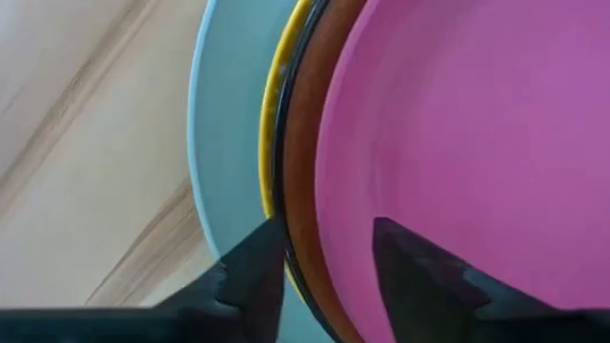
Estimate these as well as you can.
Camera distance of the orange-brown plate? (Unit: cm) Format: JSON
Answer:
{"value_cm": 11.6}
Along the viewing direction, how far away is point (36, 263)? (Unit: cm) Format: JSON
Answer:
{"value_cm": 15.0}
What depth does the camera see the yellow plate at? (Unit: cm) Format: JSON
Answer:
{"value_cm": 11.6}
